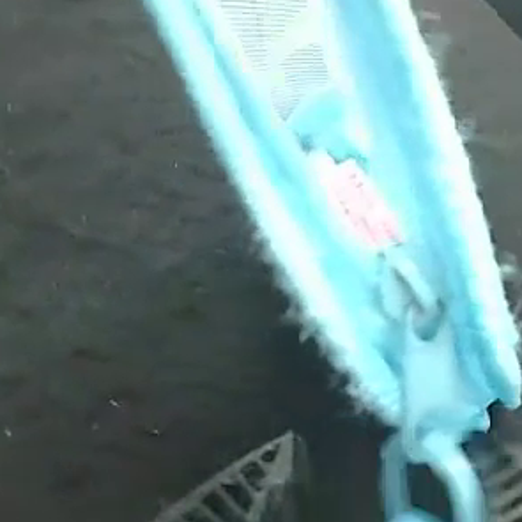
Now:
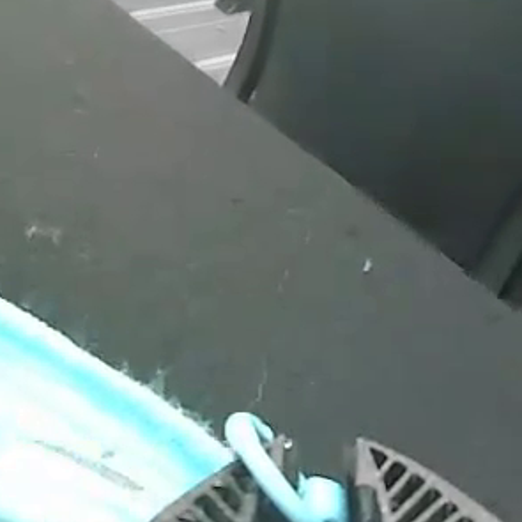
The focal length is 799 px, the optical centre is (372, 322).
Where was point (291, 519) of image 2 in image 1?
moved
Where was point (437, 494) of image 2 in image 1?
on the gripper
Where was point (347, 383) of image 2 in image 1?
out of view
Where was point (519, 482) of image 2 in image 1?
out of view
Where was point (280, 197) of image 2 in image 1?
[492, 61]
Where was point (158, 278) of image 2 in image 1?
hidden
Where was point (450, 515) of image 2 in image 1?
on the gripper
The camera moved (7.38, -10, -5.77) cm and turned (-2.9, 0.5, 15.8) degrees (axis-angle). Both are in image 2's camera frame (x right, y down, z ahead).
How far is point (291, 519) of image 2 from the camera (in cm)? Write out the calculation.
Match in image 1: it moved, so can't triangulate
Depth ≈ 12.3 cm
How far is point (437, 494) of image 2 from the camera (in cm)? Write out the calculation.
Match in image 1: it moves with the camera, so can't triangulate
Depth ≈ 11.5 cm
